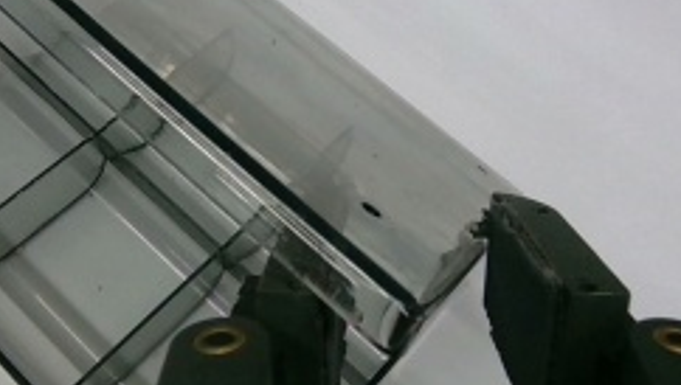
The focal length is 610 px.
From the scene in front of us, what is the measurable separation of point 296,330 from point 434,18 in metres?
0.218

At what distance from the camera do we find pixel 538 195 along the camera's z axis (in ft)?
0.771

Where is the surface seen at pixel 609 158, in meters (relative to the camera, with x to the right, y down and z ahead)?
(0.109, -0.014, 0.244)

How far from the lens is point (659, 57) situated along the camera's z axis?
0.269 metres

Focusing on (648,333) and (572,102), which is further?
(572,102)

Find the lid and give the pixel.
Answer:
[234, 51]

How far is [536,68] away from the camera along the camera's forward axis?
26.1cm

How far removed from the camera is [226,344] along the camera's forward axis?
0.073m

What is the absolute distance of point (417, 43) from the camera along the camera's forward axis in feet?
0.862

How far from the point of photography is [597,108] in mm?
255

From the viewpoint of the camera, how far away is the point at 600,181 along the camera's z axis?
9.43 inches

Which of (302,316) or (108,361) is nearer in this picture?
(302,316)

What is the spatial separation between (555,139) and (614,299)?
18.4 centimetres

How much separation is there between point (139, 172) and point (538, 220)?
0.166 metres

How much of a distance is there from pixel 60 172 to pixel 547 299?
181 millimetres

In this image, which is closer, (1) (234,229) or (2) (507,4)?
(1) (234,229)

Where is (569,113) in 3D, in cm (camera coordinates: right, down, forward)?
(9.6, -3.3, 25.2)

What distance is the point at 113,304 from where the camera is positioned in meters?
0.204
